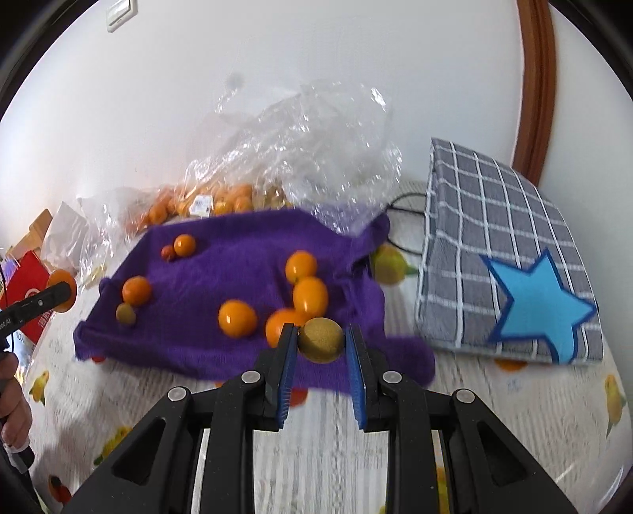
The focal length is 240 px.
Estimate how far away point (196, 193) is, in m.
0.400
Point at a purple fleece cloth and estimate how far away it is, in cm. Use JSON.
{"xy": [242, 252], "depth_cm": 30.0}
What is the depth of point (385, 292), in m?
0.242
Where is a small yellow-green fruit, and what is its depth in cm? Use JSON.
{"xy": [321, 338], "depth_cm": 11.5}
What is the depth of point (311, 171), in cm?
31.6
